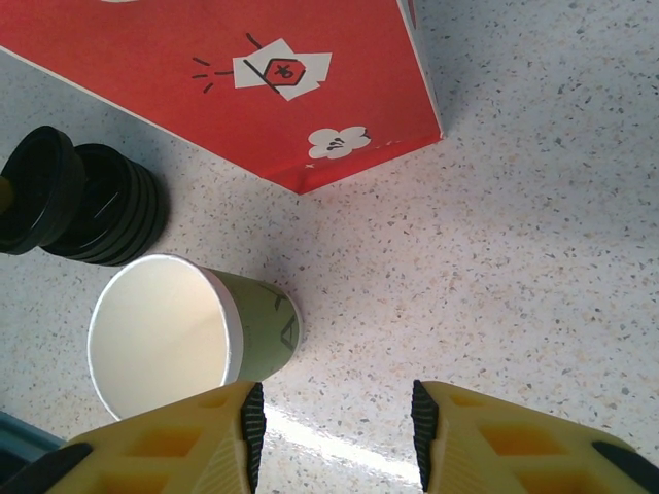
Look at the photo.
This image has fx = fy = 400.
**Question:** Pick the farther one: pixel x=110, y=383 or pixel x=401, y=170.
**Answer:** pixel x=401, y=170

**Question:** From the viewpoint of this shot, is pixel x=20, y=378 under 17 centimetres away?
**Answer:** no

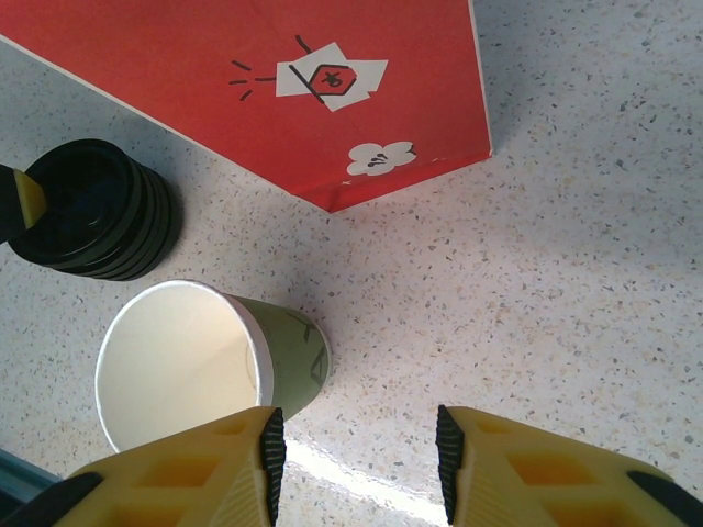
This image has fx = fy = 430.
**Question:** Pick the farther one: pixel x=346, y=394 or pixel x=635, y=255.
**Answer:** pixel x=346, y=394

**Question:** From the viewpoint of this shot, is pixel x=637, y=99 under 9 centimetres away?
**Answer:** no

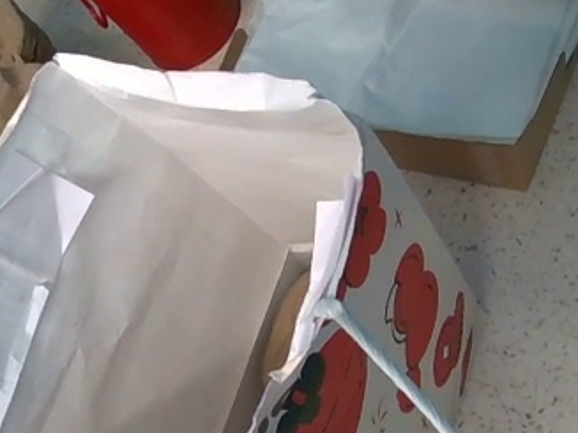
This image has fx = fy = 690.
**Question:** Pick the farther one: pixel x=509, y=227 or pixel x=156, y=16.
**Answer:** pixel x=156, y=16

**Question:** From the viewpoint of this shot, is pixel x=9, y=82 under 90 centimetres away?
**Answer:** yes

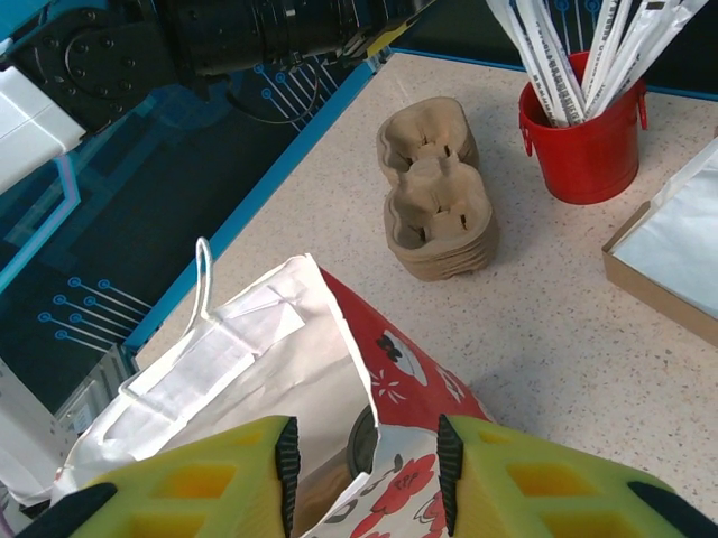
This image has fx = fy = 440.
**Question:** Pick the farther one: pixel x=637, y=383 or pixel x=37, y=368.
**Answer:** pixel x=37, y=368

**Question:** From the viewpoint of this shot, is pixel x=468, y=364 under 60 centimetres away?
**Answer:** yes

